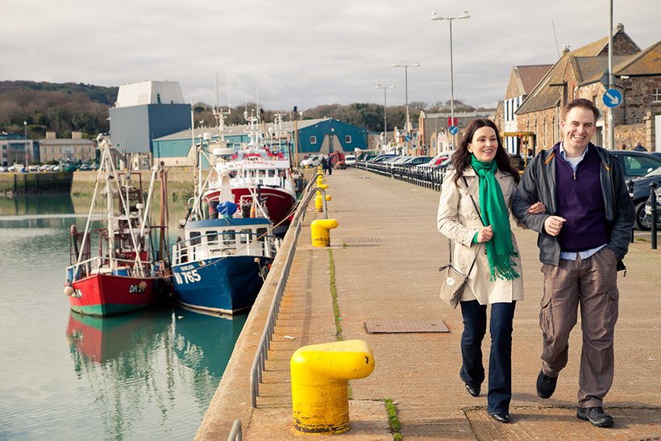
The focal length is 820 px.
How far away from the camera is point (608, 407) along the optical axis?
5957 mm

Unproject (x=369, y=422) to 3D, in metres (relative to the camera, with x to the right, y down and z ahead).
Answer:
(0.27, 1.39, 5.66)

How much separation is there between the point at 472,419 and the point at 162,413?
9.88 metres

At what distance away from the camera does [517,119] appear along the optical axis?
205 feet

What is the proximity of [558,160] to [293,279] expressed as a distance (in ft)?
25.0

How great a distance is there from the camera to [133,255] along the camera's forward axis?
27.0 meters

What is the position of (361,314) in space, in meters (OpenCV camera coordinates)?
(0.37, 1.12, 9.77)

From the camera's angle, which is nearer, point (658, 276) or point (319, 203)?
point (658, 276)

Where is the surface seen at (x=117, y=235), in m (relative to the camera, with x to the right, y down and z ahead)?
(-7.02, 0.48, 27.16)

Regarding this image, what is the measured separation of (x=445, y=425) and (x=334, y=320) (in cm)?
390

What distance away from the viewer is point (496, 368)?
561 cm

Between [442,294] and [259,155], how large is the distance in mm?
33707

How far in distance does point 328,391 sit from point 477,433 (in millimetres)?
1033

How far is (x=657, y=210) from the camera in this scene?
1625 centimetres

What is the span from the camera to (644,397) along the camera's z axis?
622 centimetres

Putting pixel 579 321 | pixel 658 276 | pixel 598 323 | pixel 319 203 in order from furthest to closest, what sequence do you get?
1. pixel 319 203
2. pixel 658 276
3. pixel 579 321
4. pixel 598 323

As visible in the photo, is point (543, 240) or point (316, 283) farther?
point (316, 283)

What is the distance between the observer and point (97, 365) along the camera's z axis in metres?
18.9

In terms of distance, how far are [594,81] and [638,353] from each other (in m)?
36.5

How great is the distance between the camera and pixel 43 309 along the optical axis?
25.7 meters

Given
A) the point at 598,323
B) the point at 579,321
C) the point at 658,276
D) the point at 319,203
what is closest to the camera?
the point at 598,323

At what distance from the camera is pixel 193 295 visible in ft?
73.8
